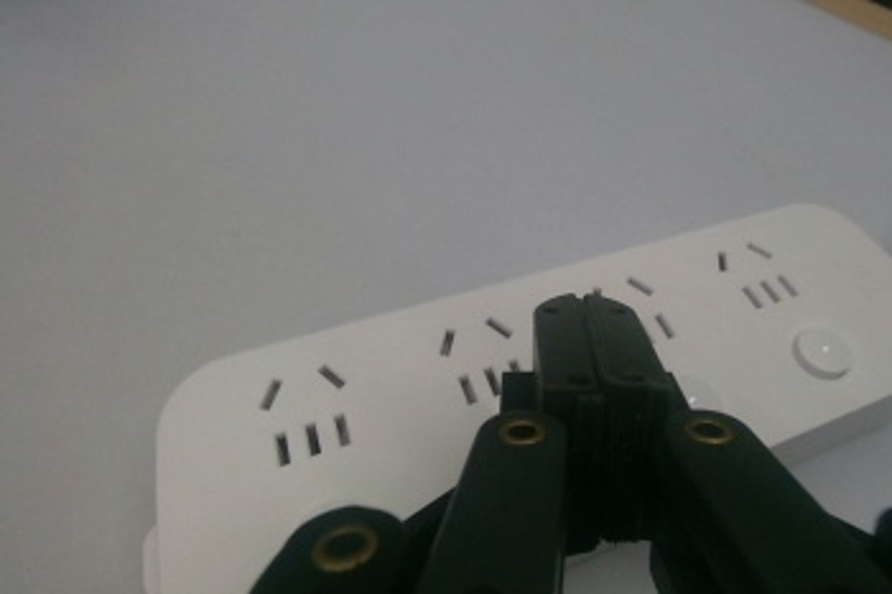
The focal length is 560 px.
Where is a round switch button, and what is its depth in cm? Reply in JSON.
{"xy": [821, 350], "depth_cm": 14.6}
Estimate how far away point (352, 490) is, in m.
0.12
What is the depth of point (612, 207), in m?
0.22
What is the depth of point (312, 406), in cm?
12.6
